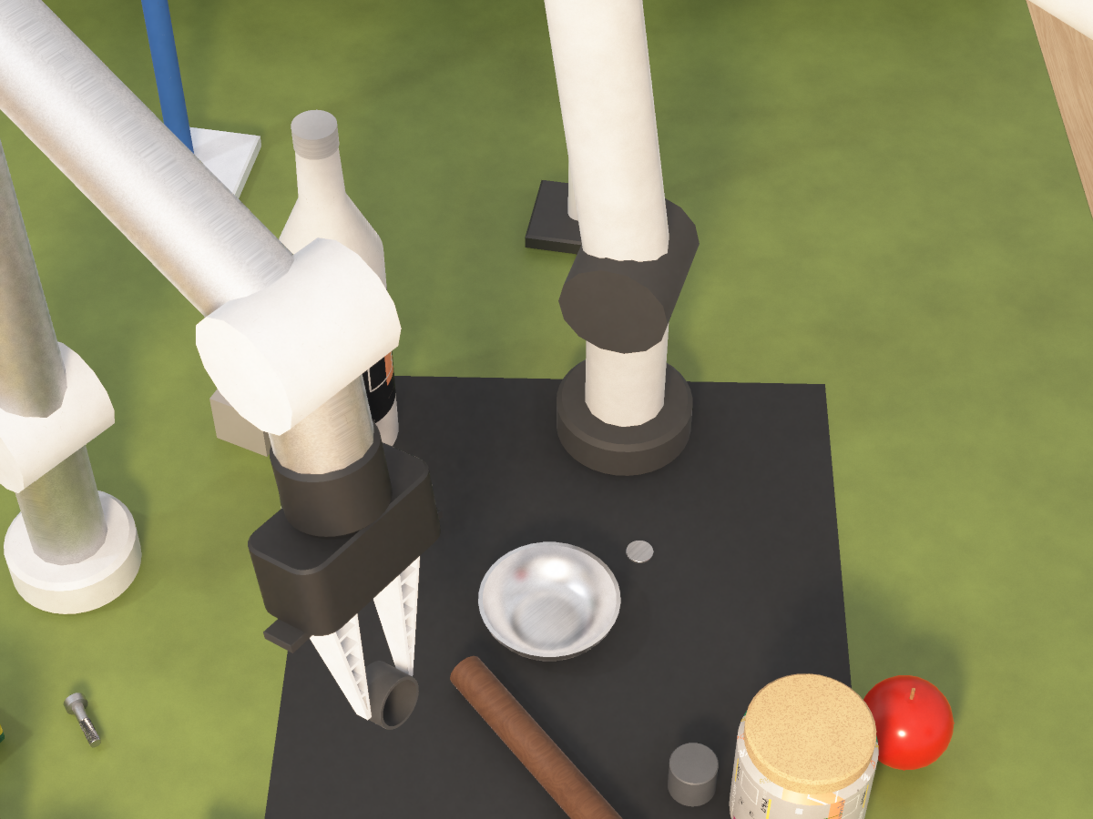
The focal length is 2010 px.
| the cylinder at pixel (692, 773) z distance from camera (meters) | 1.30 |
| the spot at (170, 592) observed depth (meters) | 1.43 |
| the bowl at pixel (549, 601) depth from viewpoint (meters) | 1.42 |
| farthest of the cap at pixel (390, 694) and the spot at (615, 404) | spot at (615, 404) |
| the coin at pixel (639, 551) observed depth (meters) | 1.45 |
